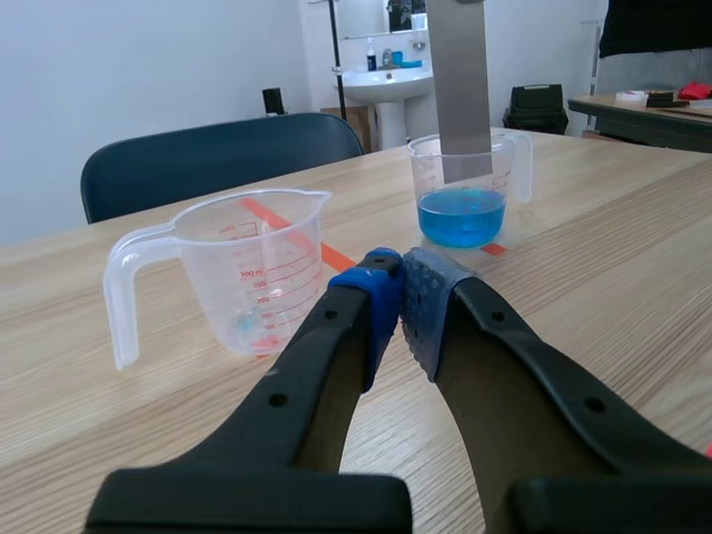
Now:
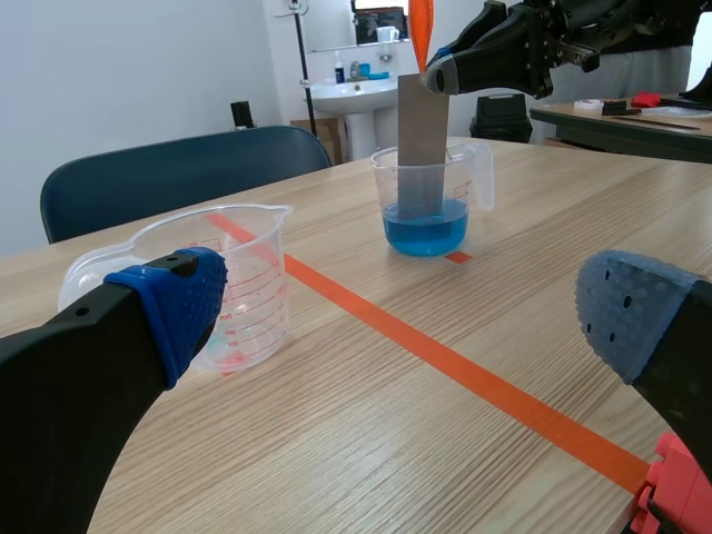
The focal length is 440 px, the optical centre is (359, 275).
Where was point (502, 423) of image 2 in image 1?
hidden
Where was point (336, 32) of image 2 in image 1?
[369, 19]
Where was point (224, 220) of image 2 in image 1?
[257, 205]
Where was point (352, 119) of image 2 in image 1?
[382, 108]
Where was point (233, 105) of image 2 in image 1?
[264, 91]
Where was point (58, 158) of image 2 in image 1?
[95, 142]
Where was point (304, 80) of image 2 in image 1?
[336, 67]
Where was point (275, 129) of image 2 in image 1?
[308, 116]
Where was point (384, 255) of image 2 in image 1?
[417, 244]
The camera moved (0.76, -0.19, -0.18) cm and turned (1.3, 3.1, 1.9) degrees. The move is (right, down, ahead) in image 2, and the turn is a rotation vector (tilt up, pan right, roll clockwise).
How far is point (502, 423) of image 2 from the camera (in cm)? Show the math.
Match in image 1: hidden, so can't triangulate
Estimated depth: about 22.1 cm
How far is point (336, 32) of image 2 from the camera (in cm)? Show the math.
Match in image 1: (369, 19)
Lens distortion: small
Without the rotation = (369, 19) rotated by (-1.3, -3.1, -1.9) degrees = (337, 32)
Disparity in x = 337 - 336 = 1 px, too small to triangulate
Estimated depth: about 253.5 cm
